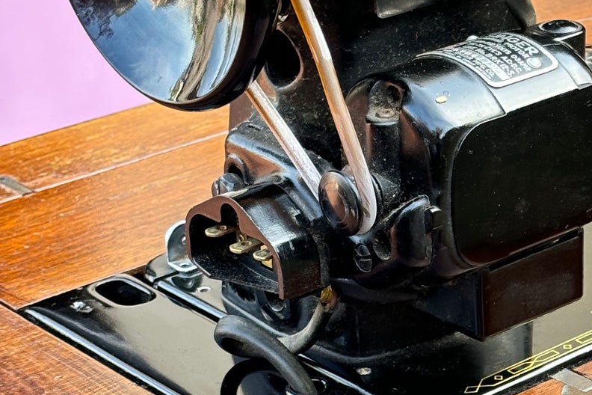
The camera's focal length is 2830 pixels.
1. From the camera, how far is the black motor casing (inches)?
39.3
